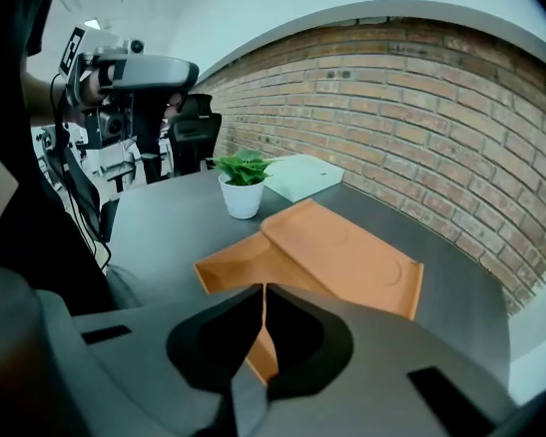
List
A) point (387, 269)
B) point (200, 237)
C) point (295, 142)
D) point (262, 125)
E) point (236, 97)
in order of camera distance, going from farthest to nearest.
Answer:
1. point (236, 97)
2. point (262, 125)
3. point (295, 142)
4. point (200, 237)
5. point (387, 269)

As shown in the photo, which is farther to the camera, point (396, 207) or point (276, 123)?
point (276, 123)

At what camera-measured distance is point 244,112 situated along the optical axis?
3.181 feet

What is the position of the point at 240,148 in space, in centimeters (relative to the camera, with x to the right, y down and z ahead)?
(-27.7, -60.1, 118.0)

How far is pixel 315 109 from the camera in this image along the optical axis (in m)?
0.584

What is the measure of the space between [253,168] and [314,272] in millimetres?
241

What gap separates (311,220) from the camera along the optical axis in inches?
10.78

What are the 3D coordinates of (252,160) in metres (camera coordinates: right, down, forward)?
(-0.049, -0.139, 0.340)

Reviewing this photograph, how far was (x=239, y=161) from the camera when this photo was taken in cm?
32.3

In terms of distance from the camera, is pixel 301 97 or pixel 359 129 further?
pixel 301 97

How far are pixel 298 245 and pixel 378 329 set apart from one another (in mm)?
179

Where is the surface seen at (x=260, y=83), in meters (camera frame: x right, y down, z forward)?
(-0.069, -0.863, 0.749)

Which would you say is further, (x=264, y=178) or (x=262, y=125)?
(x=262, y=125)

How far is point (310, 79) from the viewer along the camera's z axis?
530mm

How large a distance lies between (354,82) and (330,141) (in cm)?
26.4

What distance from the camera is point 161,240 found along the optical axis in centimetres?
28.8

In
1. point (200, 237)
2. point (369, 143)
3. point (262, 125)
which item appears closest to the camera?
point (200, 237)

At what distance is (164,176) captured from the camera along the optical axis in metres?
1.137

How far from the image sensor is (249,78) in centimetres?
79.3

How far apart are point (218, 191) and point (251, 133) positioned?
2.439 feet

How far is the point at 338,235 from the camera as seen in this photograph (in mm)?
247

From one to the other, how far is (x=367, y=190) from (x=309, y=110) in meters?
0.452

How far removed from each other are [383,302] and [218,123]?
1.391m
